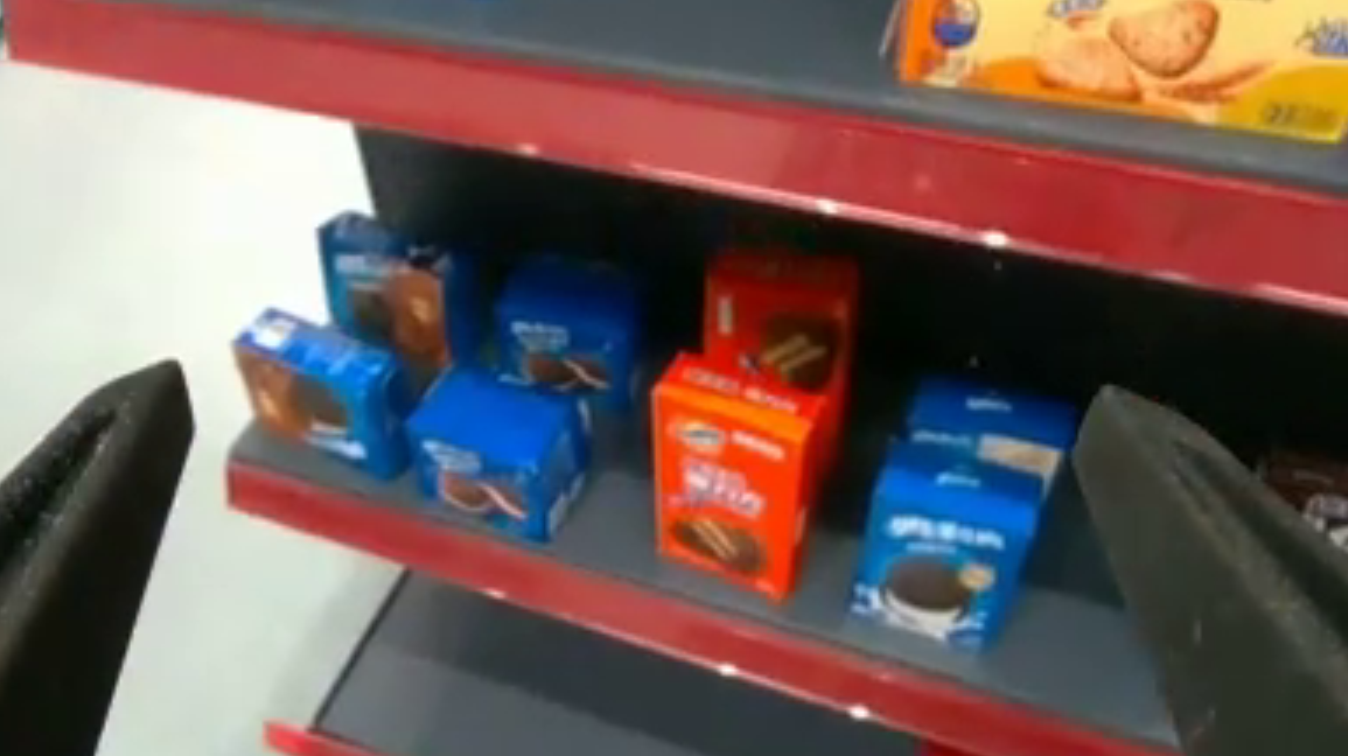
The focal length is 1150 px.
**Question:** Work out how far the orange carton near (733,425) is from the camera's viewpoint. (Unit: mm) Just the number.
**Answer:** 712

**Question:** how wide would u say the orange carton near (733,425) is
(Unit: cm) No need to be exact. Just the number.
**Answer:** 11

